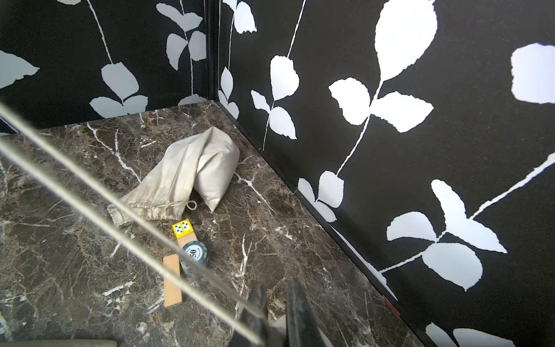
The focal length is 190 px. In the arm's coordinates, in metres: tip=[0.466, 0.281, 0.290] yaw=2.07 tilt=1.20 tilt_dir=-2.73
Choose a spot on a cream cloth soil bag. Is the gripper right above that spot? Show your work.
Cream cloth soil bag: at (199, 162)
Going straight down, the gripper lands at: (233, 339)
Error right in the image ≈ -0.111 m
Error up in the image ≈ 0.251 m
Image right, in the arm's axes = (cos(yaw), sin(yaw)) = (cos(2.07), sin(2.07)) = (-0.479, 0.878)
Image up, in the arm's axes = (-sin(yaw), cos(yaw)) = (-0.878, -0.479)
Move = error right × image right + error up × image up = -0.111 × (-0.479, 0.878) + 0.251 × (-0.878, -0.479) = (-0.167, -0.218) m
New position = tip + move = (0.466, 0.281) + (-0.167, -0.218) = (0.299, 0.063) m
Distance to move = √((-0.167)² + (-0.218)²) = 0.275 m
Lined up (within 0.02 m)? 0.275 ≥ 0.02, so no
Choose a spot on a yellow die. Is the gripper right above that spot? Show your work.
Yellow die: at (182, 228)
Going straight down, the gripper lands at: (233, 339)
Error right in the image ≈ -0.118 m
Error up in the image ≈ 0.147 m
Image right, in the arm's axes = (cos(yaw), sin(yaw)) = (cos(2.07), sin(2.07)) = (-0.479, 0.878)
Image up, in the arm's axes = (-sin(yaw), cos(yaw)) = (-0.878, -0.479)
Move = error right × image right + error up × image up = -0.118 × (-0.479, 0.878) + 0.147 × (-0.878, -0.479) = (-0.073, -0.174) m
New position = tip + move = (0.466, 0.281) + (-0.073, -0.174) = (0.393, 0.107) m
Distance to move = √((-0.073)² + (-0.174)²) = 0.189 m
Lined up (within 0.02 m)? 0.189 ≥ 0.02, so no
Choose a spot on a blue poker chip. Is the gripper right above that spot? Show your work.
Blue poker chip: at (195, 248)
Going straight down, the gripper lands at: (233, 339)
Error right in the image ≈ -0.079 m
Error up in the image ≈ 0.099 m
Image right, in the arm's axes = (cos(yaw), sin(yaw)) = (cos(2.07), sin(2.07)) = (-0.479, 0.878)
Image up, in the arm's axes = (-sin(yaw), cos(yaw)) = (-0.878, -0.479)
Move = error right × image right + error up × image up = -0.079 × (-0.479, 0.878) + 0.099 × (-0.878, -0.479) = (-0.049, -0.117) m
New position = tip + move = (0.466, 0.281) + (-0.049, -0.117) = (0.417, 0.164) m
Distance to move = √((-0.049)² + (-0.117)²) = 0.127 m
Lined up (within 0.02 m)? 0.127 ≥ 0.02, so no
